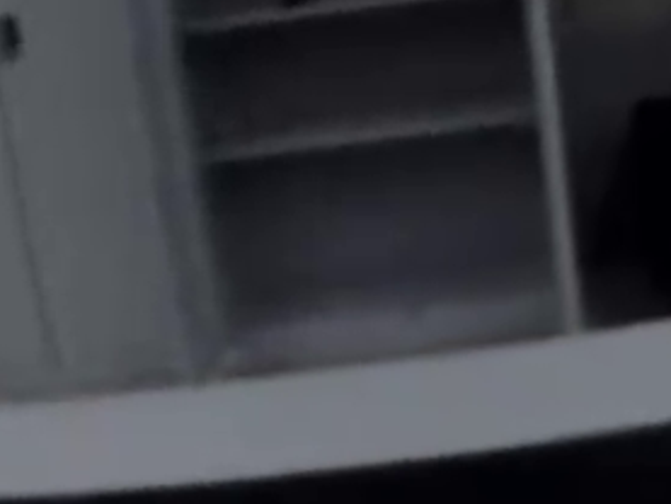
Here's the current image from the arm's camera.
the spot at column 342, row 376 z-depth = 3.8 ft.
distance from camera to the spot at column 505, row 236 = 12.7 ft.
the spot at column 173, row 13 / the spot at column 296, row 8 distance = 1.3 ft.
range to the spot at column 71, row 279 = 12.2 ft.
real distance the spot at column 505, row 236 to the spot at column 553, row 132 = 2.4 ft.
the spot at column 296, row 8 depth value = 12.2 ft.
the spot at column 294, row 207 depth from viewpoint = 13.0 ft.
dist the spot at column 294, row 207 to the spot at column 342, row 376 = 9.2 ft.
